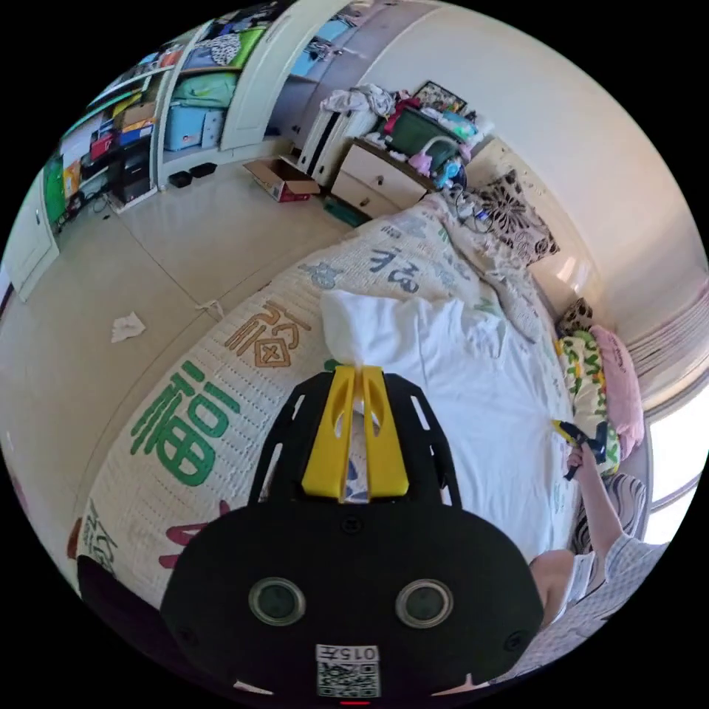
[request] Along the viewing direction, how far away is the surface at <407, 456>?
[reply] 7 centimeters
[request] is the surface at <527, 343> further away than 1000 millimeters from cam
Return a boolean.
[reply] false
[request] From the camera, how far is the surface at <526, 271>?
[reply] 94 centimeters
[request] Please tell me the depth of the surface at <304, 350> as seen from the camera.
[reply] 24 centimeters
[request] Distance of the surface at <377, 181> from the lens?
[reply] 97 centimeters
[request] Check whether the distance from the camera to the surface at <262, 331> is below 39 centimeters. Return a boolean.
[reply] true
